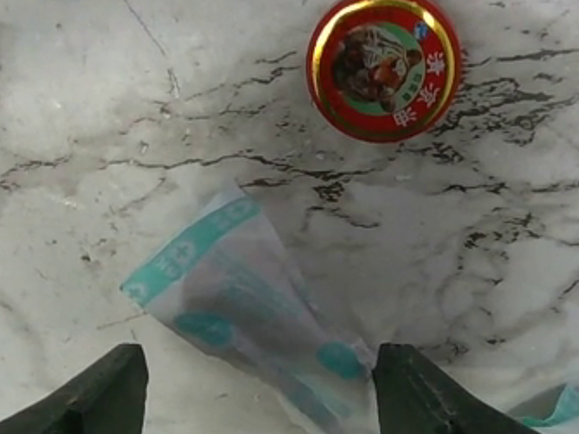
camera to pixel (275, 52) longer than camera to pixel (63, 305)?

no

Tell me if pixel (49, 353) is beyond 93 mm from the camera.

yes

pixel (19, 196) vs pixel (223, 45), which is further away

pixel (19, 196)

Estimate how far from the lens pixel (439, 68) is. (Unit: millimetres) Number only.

113

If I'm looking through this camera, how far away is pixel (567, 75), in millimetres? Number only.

117

